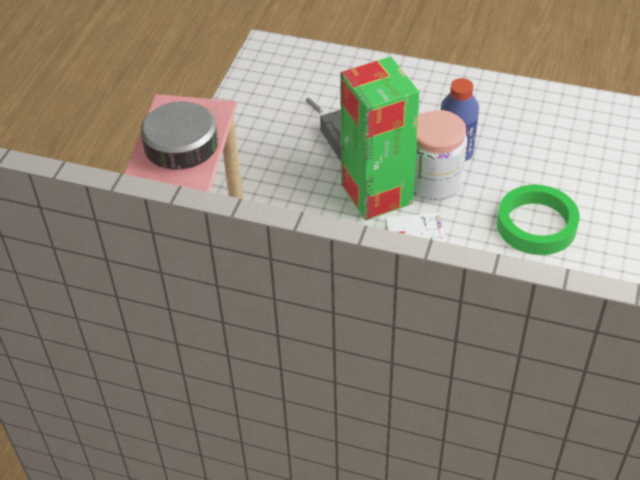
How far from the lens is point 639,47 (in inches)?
115.12

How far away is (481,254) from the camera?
71.0 centimetres

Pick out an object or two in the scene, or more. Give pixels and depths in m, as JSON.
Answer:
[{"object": "box", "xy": [378, 136], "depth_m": 1.233}]

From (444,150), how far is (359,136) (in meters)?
0.115

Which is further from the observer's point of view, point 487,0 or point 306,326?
point 487,0

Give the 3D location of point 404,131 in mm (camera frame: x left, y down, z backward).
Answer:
(-102, -131, -1247)

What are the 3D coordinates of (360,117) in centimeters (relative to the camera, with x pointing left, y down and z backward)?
(-4.8, -14.5, -122.3)

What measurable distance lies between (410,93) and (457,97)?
0.145m

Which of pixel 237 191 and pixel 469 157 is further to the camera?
pixel 469 157

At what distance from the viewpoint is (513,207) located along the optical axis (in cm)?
133.8

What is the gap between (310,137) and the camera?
1.445 m

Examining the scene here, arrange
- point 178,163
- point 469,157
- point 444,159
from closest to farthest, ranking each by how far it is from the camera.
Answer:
1. point 178,163
2. point 444,159
3. point 469,157

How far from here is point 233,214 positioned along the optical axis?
2.429ft

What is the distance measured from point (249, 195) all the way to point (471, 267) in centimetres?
70.3

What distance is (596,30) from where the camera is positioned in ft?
9.779

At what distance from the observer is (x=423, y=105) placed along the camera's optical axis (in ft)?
4.868

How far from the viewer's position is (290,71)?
5.059 feet

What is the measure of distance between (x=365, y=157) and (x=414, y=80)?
311 mm
